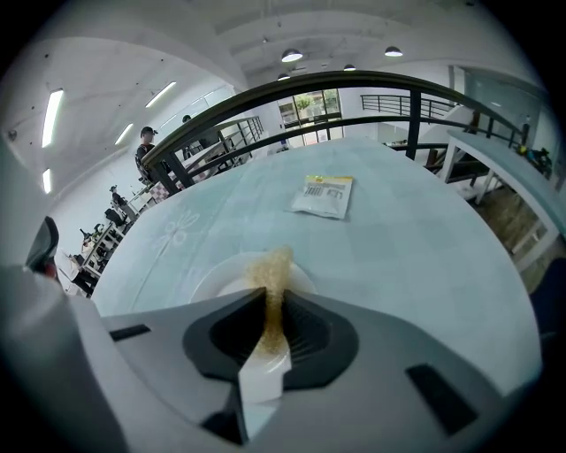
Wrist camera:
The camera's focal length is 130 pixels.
Query: Say how far the spot at pixel (360,220) is from the small white plate at (210,276). (in metres) Just the number.
Result: 0.212
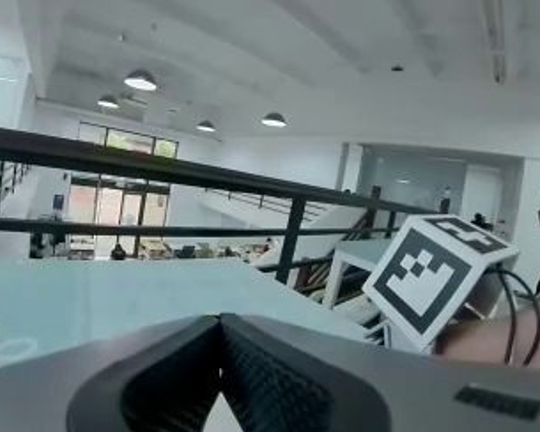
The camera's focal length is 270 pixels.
Query: Say how far the spot at pixel (220,140) is from the spot at pixel (425,259). (in metres) Just the number.
Result: 6.868
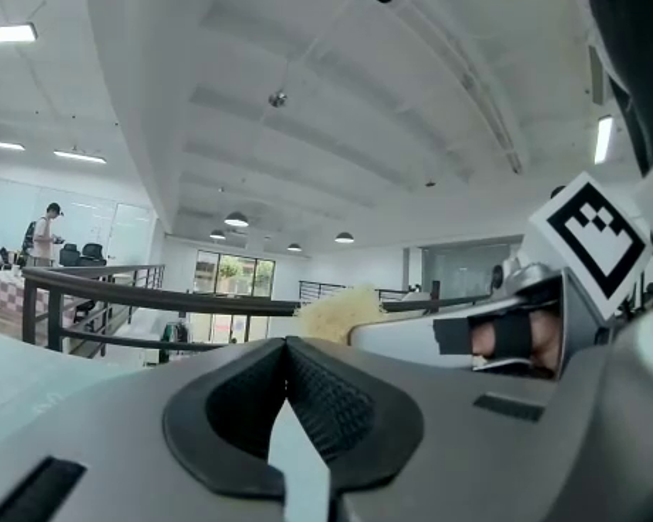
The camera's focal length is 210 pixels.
Query: Say how far the spot at pixel (321,156) is from the spot at pixel (426,231). (in metres) Just the number.
Result: 3.248
